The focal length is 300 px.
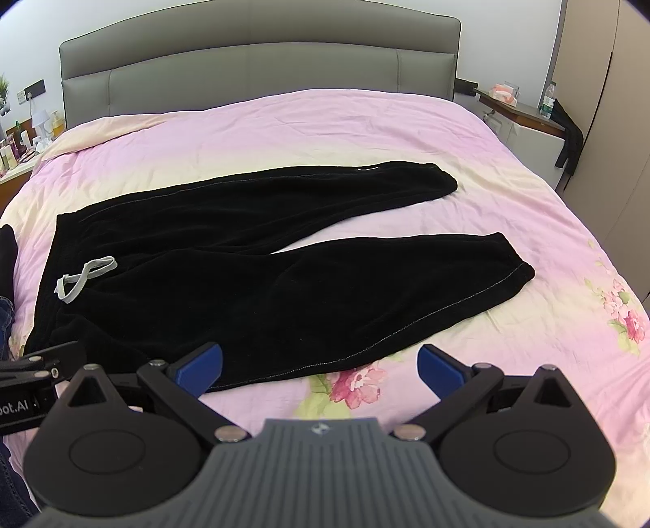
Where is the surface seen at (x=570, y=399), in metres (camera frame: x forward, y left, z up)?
(0.062, -0.071, -0.036)

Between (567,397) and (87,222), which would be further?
(87,222)

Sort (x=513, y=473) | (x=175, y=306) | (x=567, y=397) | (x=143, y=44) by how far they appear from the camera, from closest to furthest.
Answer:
(x=513, y=473) → (x=567, y=397) → (x=175, y=306) → (x=143, y=44)

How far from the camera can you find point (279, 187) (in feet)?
1.988

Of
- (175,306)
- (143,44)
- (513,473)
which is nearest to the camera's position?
(513,473)

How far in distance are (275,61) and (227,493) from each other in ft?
4.688

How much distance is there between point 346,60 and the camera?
1.095 meters

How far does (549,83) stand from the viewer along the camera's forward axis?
1.589 metres

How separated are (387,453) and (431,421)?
0.018 m

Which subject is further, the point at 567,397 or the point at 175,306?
the point at 175,306

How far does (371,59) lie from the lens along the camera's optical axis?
109.7 centimetres

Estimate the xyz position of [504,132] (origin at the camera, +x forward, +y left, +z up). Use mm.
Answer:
(1723, -1274, 1024)

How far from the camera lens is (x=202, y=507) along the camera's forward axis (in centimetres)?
3.6

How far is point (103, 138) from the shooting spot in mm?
838

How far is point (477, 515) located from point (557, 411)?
4.0 cm

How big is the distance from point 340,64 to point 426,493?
1437 millimetres

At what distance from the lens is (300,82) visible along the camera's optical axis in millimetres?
1132

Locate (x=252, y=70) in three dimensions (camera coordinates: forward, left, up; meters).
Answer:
(1.082, 0.323, 0.897)

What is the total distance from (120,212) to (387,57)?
1.242 m

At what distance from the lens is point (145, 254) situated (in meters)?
0.458

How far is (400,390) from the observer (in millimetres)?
345

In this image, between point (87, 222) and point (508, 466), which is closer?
point (508, 466)

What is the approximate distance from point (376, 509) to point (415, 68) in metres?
1.532
